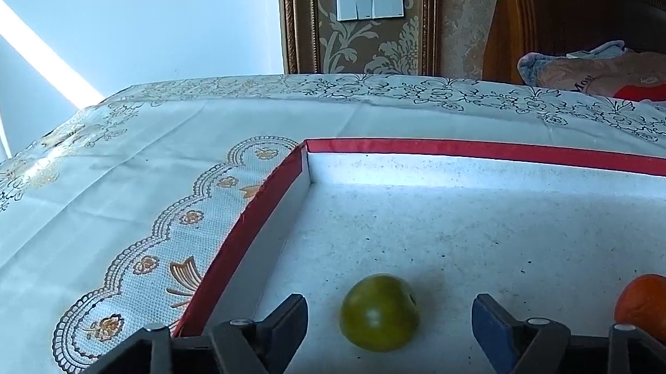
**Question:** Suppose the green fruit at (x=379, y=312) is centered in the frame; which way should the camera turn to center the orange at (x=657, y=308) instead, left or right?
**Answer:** right

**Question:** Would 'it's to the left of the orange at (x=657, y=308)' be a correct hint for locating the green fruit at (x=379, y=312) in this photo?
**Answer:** yes

